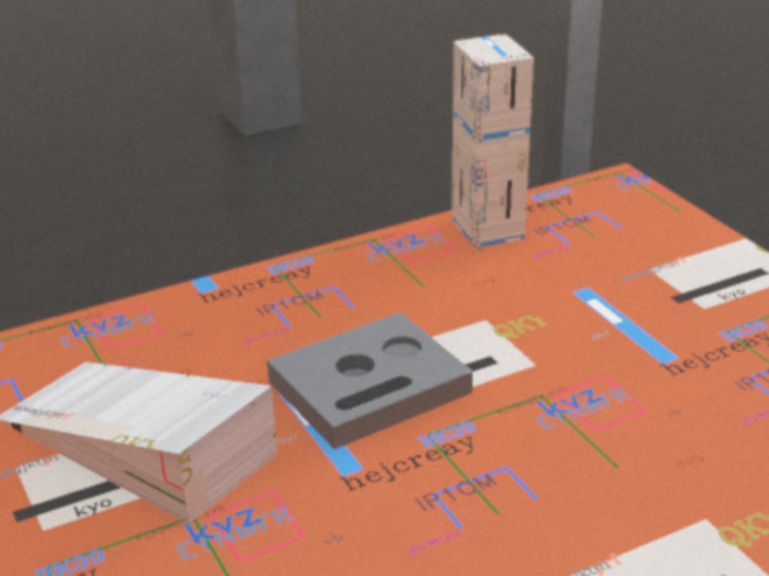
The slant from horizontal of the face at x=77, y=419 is 17 deg.
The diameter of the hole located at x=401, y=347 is 2.2 cm.
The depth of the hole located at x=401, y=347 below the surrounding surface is 0.5 cm.
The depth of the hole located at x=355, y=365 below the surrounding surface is 1.0 cm.
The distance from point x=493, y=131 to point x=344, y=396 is 21.5 cm.
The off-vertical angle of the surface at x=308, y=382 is 90 deg.
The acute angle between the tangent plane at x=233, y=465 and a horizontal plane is 90 deg.
